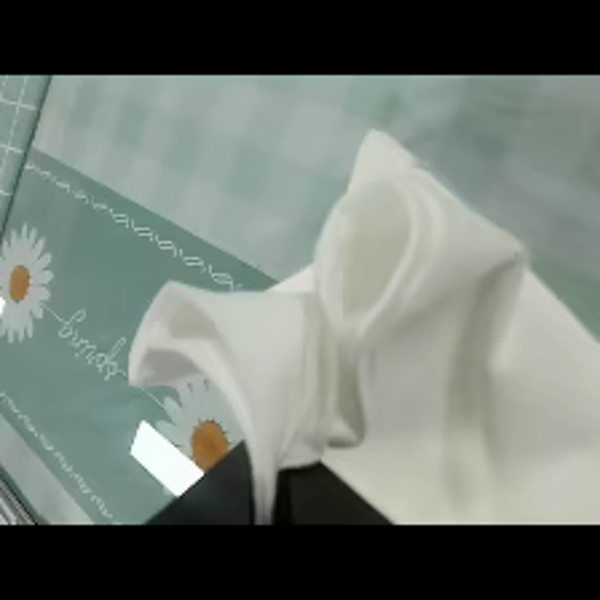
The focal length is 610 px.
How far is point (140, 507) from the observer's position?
1.661 feet

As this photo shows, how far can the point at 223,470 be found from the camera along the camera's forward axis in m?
0.164

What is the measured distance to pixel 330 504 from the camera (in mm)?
141

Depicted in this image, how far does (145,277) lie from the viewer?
1.637 ft

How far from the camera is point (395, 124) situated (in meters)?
0.361

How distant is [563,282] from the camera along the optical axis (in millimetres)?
300
